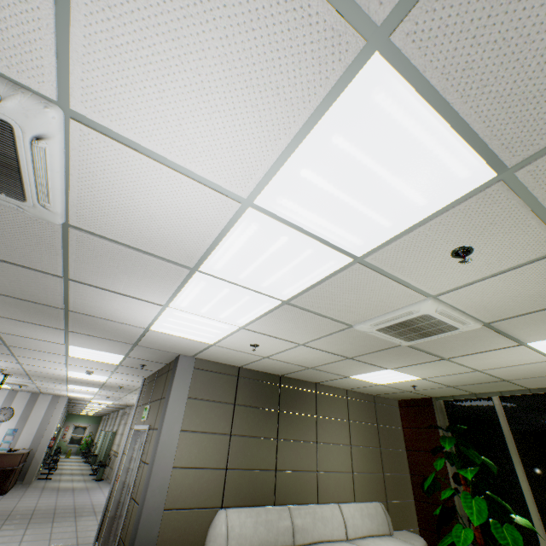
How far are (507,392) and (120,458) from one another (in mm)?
8669

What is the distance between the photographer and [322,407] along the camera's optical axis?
244 inches

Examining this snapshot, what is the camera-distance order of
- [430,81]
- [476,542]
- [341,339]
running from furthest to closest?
[476,542]
[341,339]
[430,81]

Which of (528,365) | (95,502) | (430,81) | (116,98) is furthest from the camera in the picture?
(95,502)

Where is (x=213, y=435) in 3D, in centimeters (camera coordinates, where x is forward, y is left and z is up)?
(472, 103, -281)

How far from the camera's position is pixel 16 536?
5836 millimetres

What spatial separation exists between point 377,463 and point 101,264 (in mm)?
7188

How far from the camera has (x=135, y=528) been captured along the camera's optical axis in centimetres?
380

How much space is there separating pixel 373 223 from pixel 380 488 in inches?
274

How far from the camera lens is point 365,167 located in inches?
57.4

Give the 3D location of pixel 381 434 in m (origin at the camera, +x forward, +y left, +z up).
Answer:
(6.82, -2.72, -4.04)

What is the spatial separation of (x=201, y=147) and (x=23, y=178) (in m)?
1.12

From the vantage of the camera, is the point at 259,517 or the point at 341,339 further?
the point at 259,517

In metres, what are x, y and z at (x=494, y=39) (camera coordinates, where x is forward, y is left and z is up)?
(0.98, -0.80, 0.84)

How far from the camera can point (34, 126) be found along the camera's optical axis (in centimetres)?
132

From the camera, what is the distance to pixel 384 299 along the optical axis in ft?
8.82

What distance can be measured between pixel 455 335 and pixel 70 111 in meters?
4.13

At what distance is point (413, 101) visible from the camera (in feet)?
3.84

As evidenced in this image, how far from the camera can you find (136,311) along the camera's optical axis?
338 centimetres

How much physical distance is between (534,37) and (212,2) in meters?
1.15

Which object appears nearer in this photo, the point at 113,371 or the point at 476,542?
the point at 476,542

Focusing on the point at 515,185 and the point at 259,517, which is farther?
the point at 259,517

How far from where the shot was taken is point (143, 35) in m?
1.04
